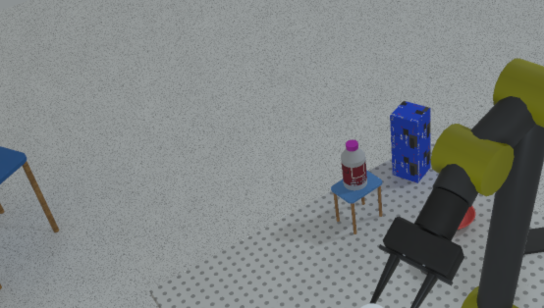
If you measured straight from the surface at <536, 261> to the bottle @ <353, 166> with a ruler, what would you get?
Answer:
0.47 meters.
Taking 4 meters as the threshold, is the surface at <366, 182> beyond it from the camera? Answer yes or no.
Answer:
No.
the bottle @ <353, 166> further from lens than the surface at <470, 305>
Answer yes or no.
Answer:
Yes.
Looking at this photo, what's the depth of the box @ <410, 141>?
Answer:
1.78 meters.
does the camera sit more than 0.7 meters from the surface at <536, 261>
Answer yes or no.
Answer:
Yes.
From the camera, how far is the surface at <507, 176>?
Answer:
1.11 meters.
